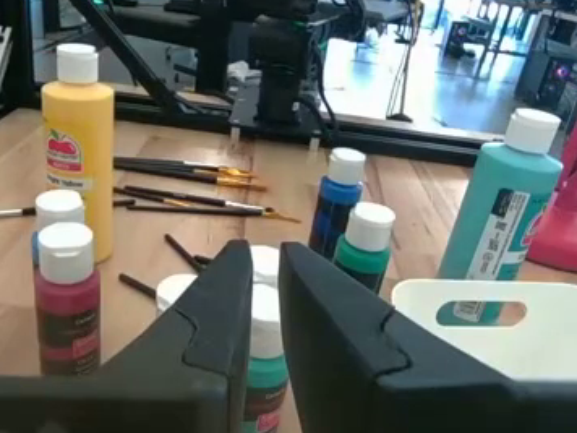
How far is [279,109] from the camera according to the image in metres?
0.704

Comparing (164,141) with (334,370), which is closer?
(334,370)

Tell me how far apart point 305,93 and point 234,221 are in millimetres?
286

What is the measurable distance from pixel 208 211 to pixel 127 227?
8.4cm

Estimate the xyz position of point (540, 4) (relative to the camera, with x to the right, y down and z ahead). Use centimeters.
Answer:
(213.7, -182.6, 473.2)

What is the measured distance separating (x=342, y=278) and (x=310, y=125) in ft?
2.119

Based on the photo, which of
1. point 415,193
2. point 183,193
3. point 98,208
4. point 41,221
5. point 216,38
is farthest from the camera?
point 216,38

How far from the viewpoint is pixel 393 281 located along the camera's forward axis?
0.454m

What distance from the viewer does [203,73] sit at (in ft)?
3.962

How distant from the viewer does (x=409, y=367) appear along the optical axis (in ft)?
0.203

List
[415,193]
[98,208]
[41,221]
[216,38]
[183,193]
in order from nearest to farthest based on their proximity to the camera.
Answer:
[41,221], [98,208], [183,193], [415,193], [216,38]

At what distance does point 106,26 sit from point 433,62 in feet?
16.267

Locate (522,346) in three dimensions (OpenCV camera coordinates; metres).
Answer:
(0.144, 0.080, 0.348)

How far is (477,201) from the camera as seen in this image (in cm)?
36.8

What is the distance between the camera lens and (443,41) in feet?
16.299

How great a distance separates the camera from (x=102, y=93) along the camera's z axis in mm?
346

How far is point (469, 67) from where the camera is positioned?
203.25 inches

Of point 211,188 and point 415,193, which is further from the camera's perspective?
point 415,193

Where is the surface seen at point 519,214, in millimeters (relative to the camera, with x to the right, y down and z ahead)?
(145, -1, 356)

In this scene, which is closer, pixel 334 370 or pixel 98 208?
pixel 334 370

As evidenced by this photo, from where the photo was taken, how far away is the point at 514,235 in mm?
363

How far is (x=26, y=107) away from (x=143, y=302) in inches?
18.13

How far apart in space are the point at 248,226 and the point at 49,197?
0.236 m
